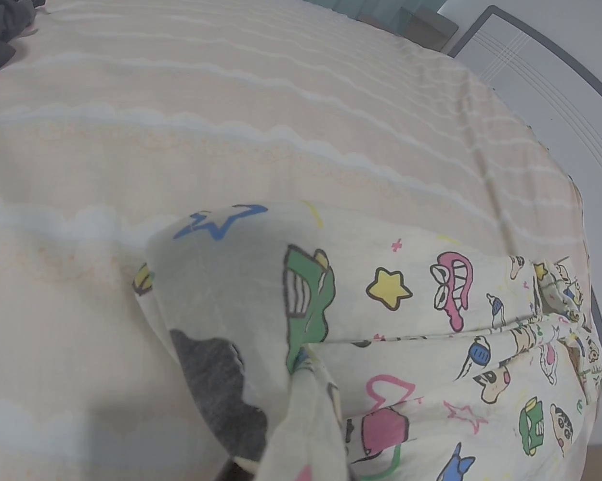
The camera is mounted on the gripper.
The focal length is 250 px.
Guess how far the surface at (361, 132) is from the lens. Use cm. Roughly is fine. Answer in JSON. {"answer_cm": 20}
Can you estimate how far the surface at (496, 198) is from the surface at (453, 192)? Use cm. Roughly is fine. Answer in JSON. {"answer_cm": 12}
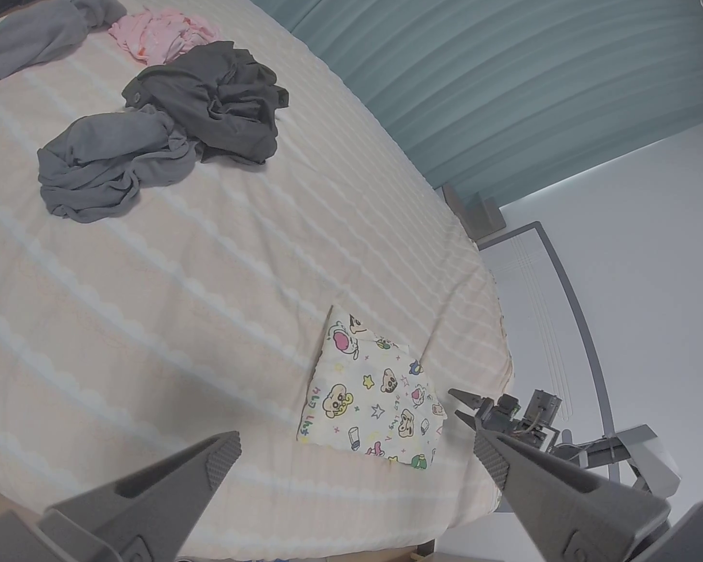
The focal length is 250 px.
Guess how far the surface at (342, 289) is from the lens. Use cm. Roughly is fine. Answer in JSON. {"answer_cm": 44}
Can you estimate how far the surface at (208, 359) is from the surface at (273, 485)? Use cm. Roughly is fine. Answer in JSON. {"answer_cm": 16}
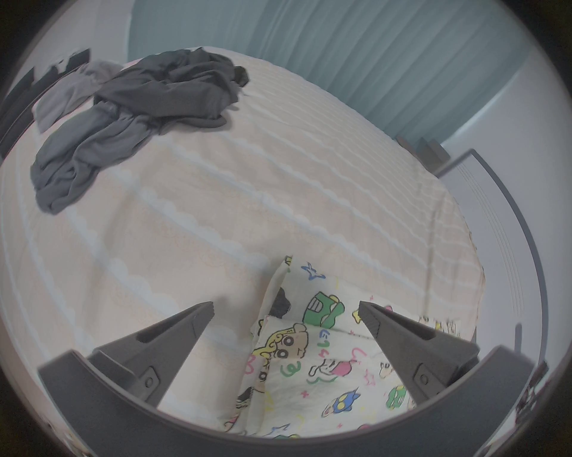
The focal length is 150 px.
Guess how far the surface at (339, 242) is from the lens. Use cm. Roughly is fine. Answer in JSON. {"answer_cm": 21}
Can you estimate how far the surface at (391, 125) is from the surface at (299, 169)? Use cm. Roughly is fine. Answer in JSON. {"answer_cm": 143}
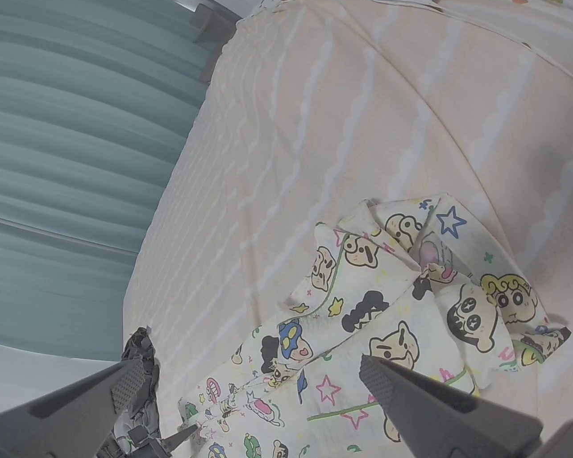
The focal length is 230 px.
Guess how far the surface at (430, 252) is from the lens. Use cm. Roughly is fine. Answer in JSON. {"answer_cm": 19}
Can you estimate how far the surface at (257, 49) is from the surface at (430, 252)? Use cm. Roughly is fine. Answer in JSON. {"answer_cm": 46}
